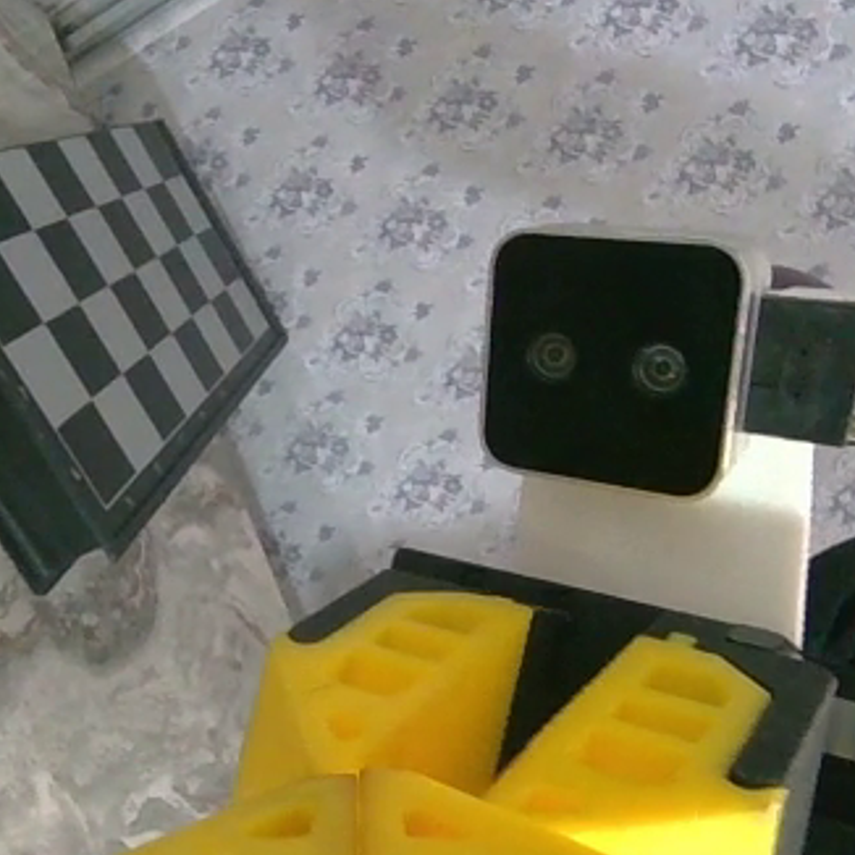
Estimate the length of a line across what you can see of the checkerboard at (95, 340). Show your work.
Physical size ≈ 19.0 cm
Endpoints: (18, 147), (159, 500)
Size in pixels = √((159 − 18)² + (500 − 147)²) = 380 px
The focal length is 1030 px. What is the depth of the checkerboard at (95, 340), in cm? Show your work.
Distance = focal length × physical size / size in pixels = 1030 × 19.0 / 380 = 51.5 cm
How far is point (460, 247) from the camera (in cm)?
71.8
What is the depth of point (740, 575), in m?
0.17
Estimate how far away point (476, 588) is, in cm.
17.6
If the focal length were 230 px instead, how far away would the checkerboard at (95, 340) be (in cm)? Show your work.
Distance = focal length × physical size / size in pixels = 230 × 19.0 / 380 = 11.5 cm
